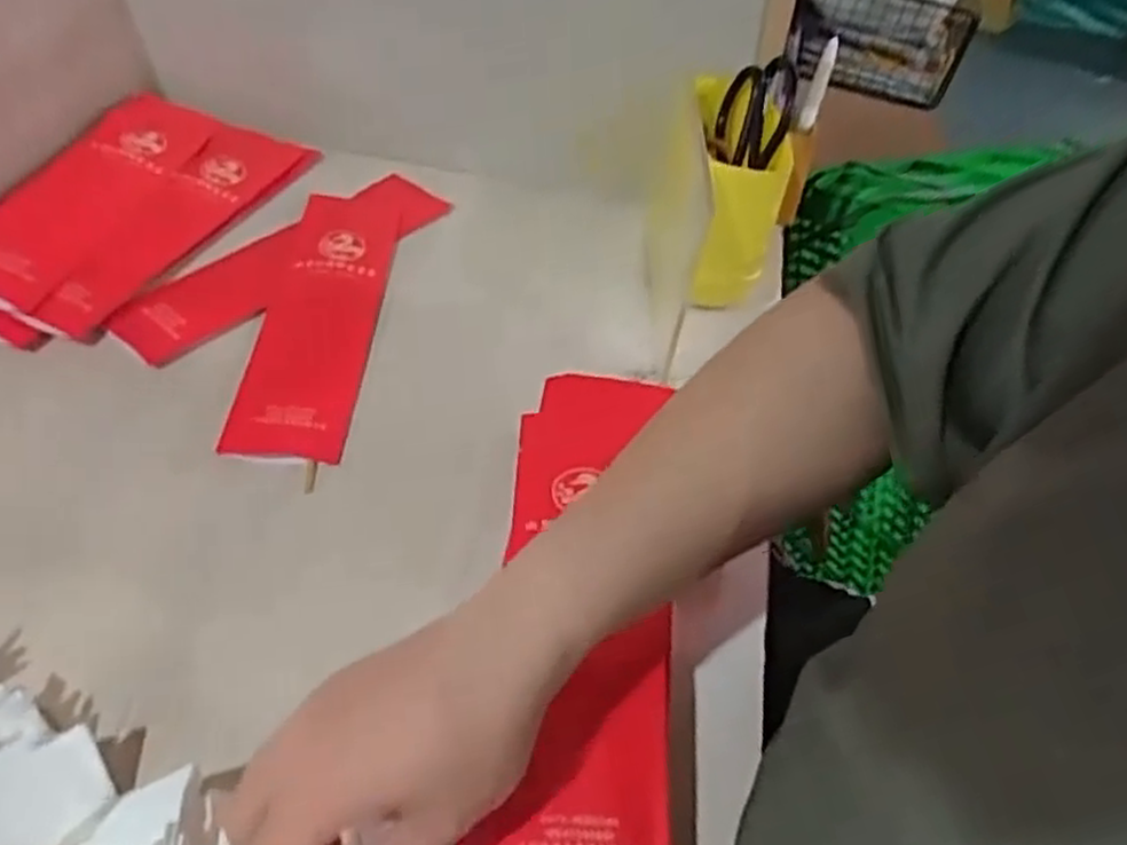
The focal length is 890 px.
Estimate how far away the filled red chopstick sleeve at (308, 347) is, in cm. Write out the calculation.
Edge pixels: (351, 200), (278, 456)
Real span: about 19.2 cm
Span in the image = sqrt((351 - 278)^2 + (456 - 200)^2) = 266 px
Depth = focal length * real span / span in the image = 890 * 19.2 / 266 = 64.2 cm
